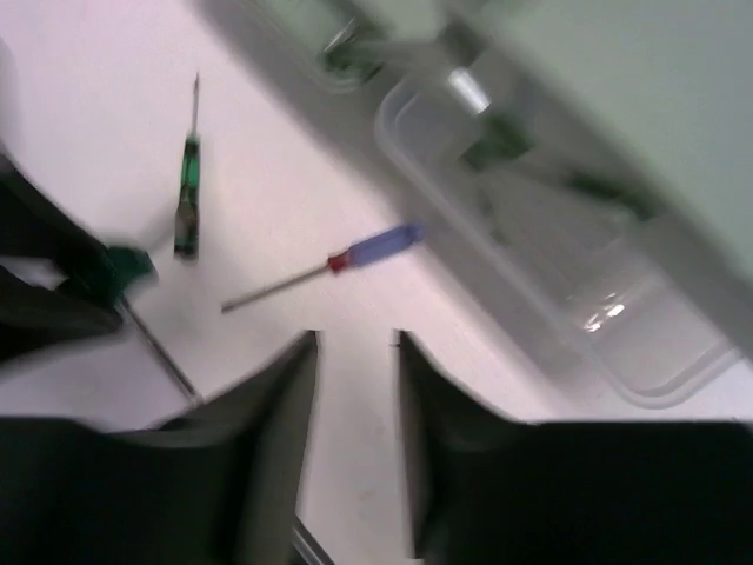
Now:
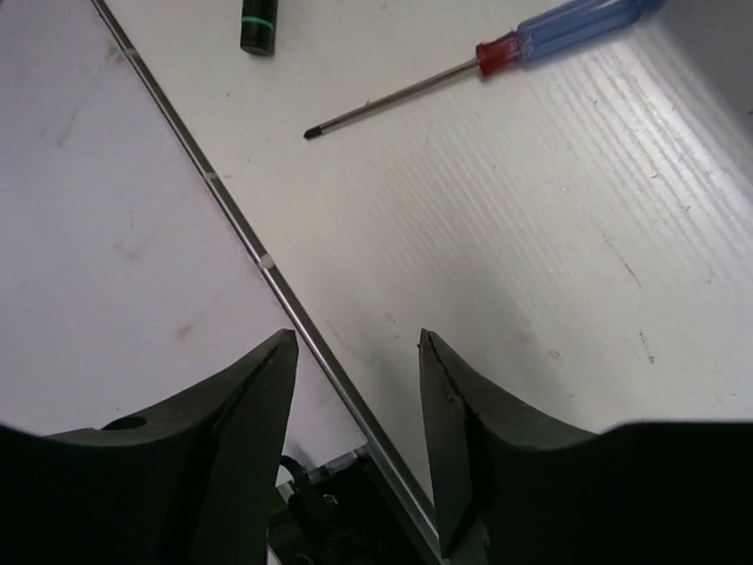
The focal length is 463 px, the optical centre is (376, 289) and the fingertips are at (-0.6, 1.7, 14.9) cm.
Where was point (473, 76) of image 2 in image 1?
[327, 272]
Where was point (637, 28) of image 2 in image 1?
[413, 249]
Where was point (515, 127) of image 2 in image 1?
[356, 300]
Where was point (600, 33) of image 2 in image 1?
[394, 252]
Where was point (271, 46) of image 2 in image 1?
[195, 253]
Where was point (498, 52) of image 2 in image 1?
[340, 261]
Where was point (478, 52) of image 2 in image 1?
[329, 261]
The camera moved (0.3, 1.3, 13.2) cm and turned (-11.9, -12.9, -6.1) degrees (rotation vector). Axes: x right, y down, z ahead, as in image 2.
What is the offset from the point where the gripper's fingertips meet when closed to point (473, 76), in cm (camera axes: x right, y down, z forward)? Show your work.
Same point in image 1: (327, 272)
Lens distortion: small
With the camera's turn undone = (327, 272) rotated by (11.9, 12.9, 6.1) degrees = (439, 173)
Parallax in y = 173 - 76 = 97 px
Pixels from centre = 173 - 289 = -116 px
Depth = (focal length * move down - pixels from centre * move ahead) / parallax = (463 * 1.3 - (-116) * 13.2) / 97 = (601.9 - (-1531.2)) / 97 = 2133.1 / 97 = 22.0 cm
Right of the camera = (x - centre x) * depth / focal length = (473 - 376) * 22.0 / 463 = 4.6 cm
Down from the camera = (y - centre y) * depth / focal length = (76 - 289) * 22.0 / 463 = -10.1 cm
Offset = (right, down, depth) - fingertips = (4.6, -10.1, 22.0) - (-0.6, 1.7, 14.9) = (5.2, -11.8, 7.1) cm
Is that point where the fingertips would close? no
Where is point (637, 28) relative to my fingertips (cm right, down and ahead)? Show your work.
Same point in image 1: (413, 249)
Lens distortion: small
With the camera's turn undone = (413, 249) rotated by (11.9, 12.9, 6.1) degrees = (536, 155)
Parallax in y = 155 - 28 = 127 px
Pixels from centre = 155 - 289 = -134 px
Depth = (focal length * move down - pixels from centre * move ahead) / parallax = (463 * 1.3 - (-134) * 13.2) / 127 = (601.9 - (-1768.8)) / 127 = 2370.7 / 127 = 18.7 cm
Right of the camera ≈ 10.7 cm
Down from the camera ≈ -10.7 cm
Offset = (right, down, depth) - fingertips = (10.7, -10.7, 18.7) - (-0.6, 1.7, 14.9) = (11.3, -12.4, 3.8) cm
Is that point where the fingertips would close? no
